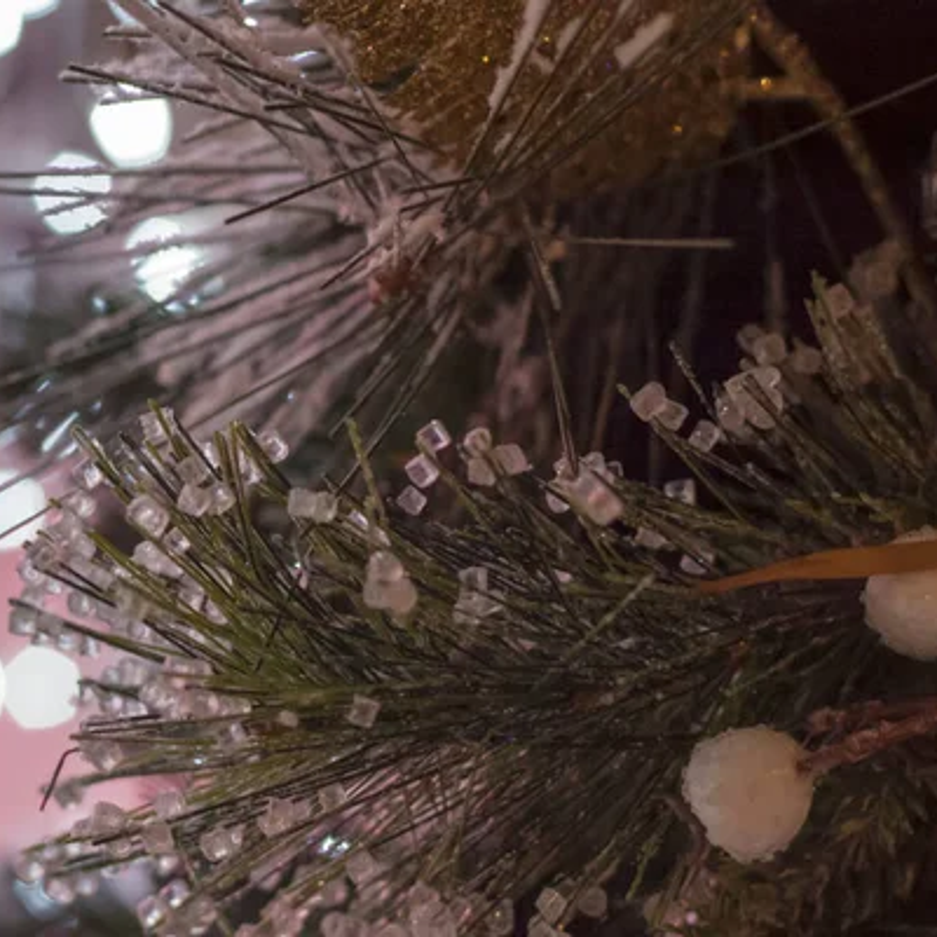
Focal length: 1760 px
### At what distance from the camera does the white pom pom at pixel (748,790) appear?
25.3 centimeters

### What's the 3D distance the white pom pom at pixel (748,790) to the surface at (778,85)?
11.4 centimeters

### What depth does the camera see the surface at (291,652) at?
26.3 centimeters

